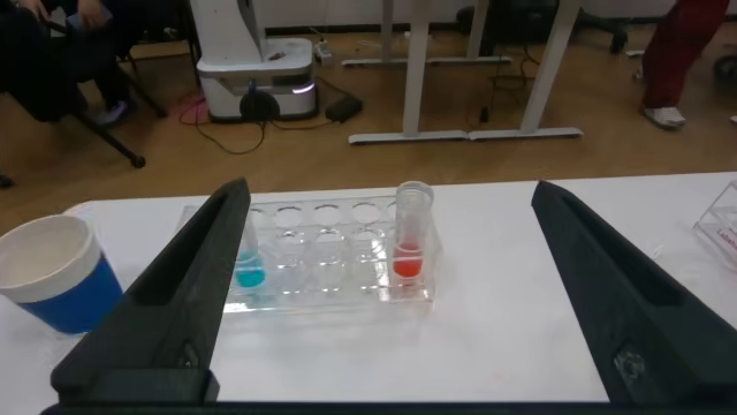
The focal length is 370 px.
Give me the depth of point (699, 285).
1.2 feet
is point (111, 292) closer than 2.4 feet to the camera
(yes/no)
yes
So which is further, point (633, 59) or point (109, 186)?
point (633, 59)
Need to know the nearer one: point (48, 316) or point (394, 75).
point (48, 316)
Find the distance between point (401, 80) and the camera.
7.8 feet
